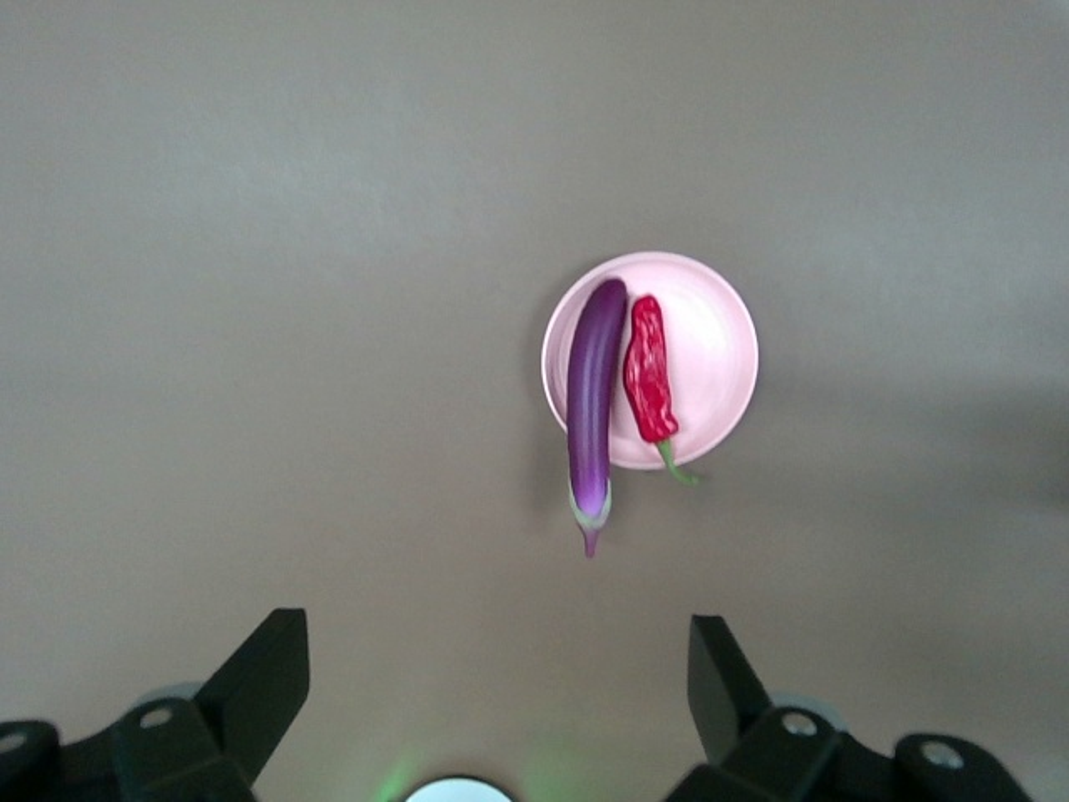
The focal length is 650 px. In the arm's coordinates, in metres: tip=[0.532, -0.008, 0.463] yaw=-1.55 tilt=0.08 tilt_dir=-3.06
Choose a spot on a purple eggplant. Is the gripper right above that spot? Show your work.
Purple eggplant: pixel (598, 329)
Spot straight below the gripper: (527, 390)
Offset right in the picture: about 0.064 m
Offset up in the picture: about 0.061 m
Picture right, in the arm's axes = (cos(yaw), sin(yaw)) = (cos(-1.55), sin(-1.55)) = (0.021, -1.000)
Picture up, in the arm's axes = (-sin(yaw), cos(yaw)) = (1.000, 0.021)
Move = offset right * picture right + offset up * picture up = 0.064 * (0.021, -1.000) + 0.061 * (1.000, 0.021) = (0.062, -0.063) m
Target = tip + move = (0.532, -0.008) + (0.062, -0.063) = (0.594, -0.071) m
Length of the move = sqrt(0.062^2 + (-0.063)^2) = 0.088 m
Lined up (within 0.02 m)? 0.088 >= 0.02, so no
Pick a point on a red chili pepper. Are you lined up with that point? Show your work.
Red chili pepper: pixel (647, 388)
Spot straight below the gripper: (527, 390)
Offset right in the picture: about 0.108 m
Offset up in the picture: about 0.008 m
Picture right, in the arm's axes = (cos(yaw), sin(yaw)) = (cos(-1.55), sin(-1.55)) = (0.021, -1.000)
Picture up, in the arm's axes = (-sin(yaw), cos(yaw)) = (1.000, 0.021)
Move = offset right * picture right + offset up * picture up = 0.108 * (0.021, -1.000) + 0.008 * (1.000, 0.021) = (0.010, -0.108) m
Target = tip + move = (0.532, -0.008) + (0.010, -0.108) = (0.542, -0.116) m
Length of the move = sqrt(0.010^2 + (-0.108)^2) = 0.108 m
Lined up (within 0.02 m)? 0.108 >= 0.02, so no
